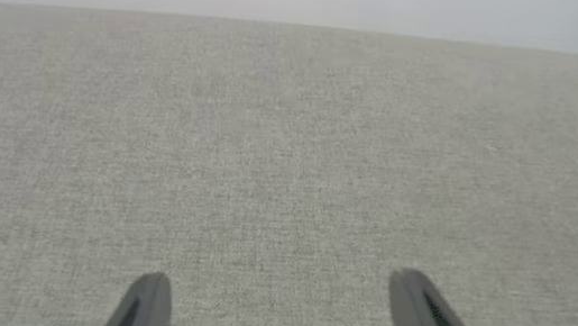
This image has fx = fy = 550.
- How far back from the lens is pixel (x=308, y=213), in m?
= 0.217
- How far from the camera would you say pixel (x=248, y=134) is, in m?
= 0.260
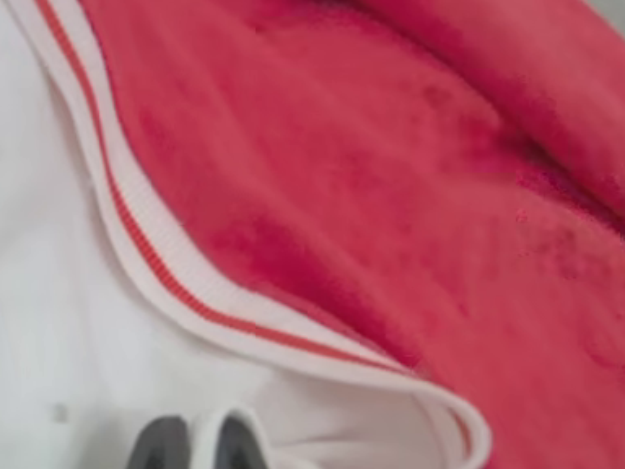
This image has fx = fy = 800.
- How far back from the lens is pixel (x=314, y=184), in m?
= 0.172
- How far from the camera would you say pixel (x=329, y=354) is, in m?
= 0.145
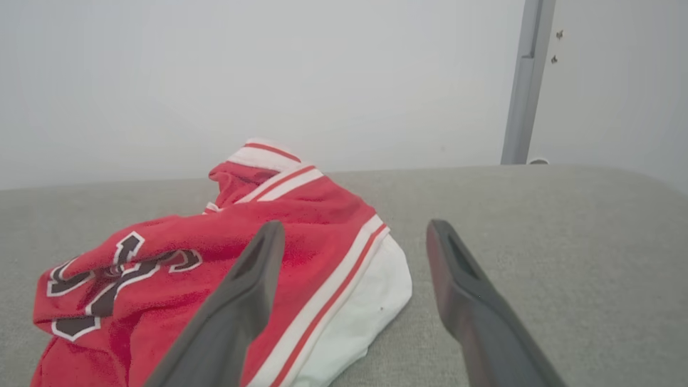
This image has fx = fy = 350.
- How far back from the lens is pixel (x=617, y=105), in m?
= 0.565
- How far from the camera would you say pixel (x=30, y=301) is, in m?
= 0.291
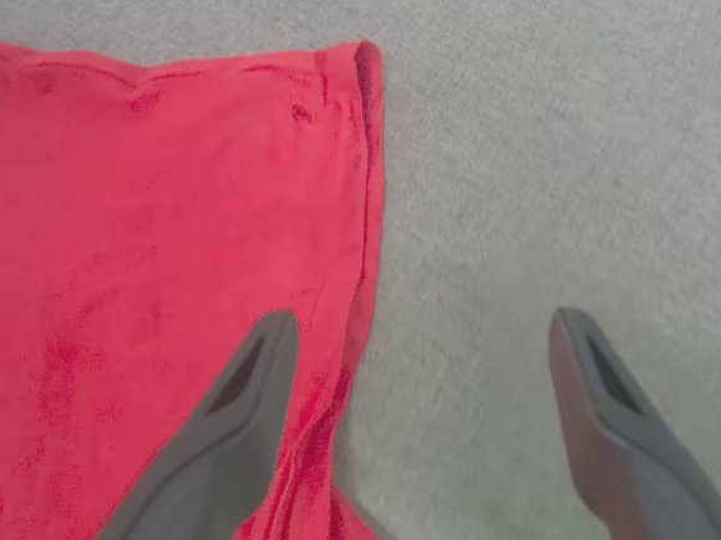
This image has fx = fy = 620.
- How far back from the lens is pixel (x=715, y=393), in m?
= 0.219
- How far from the camera would you say pixel (x=388, y=304) is, in m?
= 0.238
